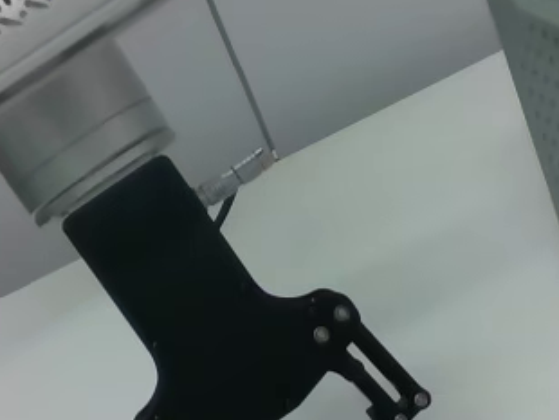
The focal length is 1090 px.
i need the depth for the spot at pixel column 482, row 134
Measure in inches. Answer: 25.8
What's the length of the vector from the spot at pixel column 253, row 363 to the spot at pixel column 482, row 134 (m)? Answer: 0.343
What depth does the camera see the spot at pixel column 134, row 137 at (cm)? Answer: 33.7
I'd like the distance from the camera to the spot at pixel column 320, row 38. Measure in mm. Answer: 778
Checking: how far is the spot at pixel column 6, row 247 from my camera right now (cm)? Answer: 80.7
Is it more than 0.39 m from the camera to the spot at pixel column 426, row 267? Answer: yep
